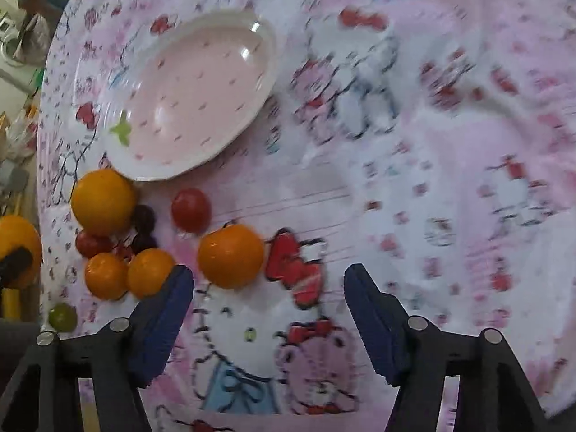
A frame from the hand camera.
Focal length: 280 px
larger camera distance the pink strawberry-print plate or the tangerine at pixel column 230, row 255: The pink strawberry-print plate.
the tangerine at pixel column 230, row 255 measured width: 4cm.
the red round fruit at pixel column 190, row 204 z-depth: 19cm.
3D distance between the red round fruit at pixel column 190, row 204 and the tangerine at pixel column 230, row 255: 6cm.
